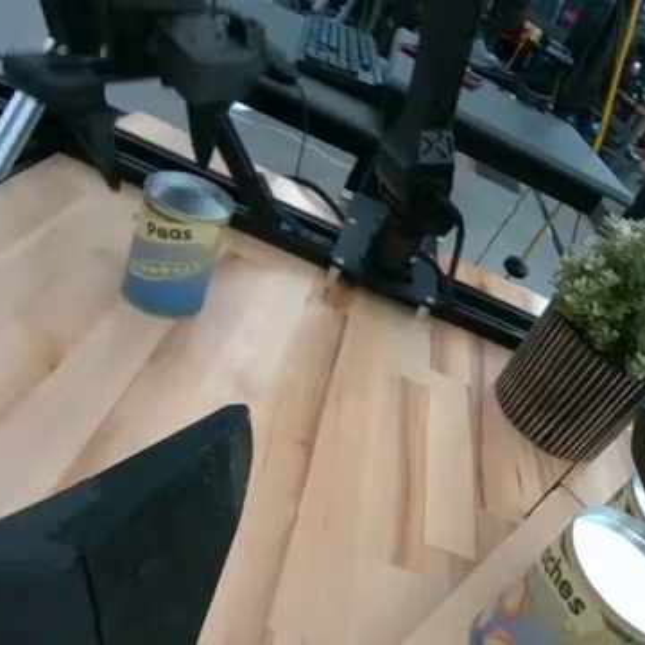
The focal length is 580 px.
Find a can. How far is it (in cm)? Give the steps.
Location: (183, 214)
Edge pixels: (161, 313), (193, 175)
Span in the image = √((193 − 161)² + (313 − 175)²) = 142 px
Actual span ≈ 11.3 cm
Distance = focal length × actual span ÷ span in the image = 580 × 11.3 ÷ 142 = 46.2 cm
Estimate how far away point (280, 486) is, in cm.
39.1
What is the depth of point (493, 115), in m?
1.009
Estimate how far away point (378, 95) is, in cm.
99.8
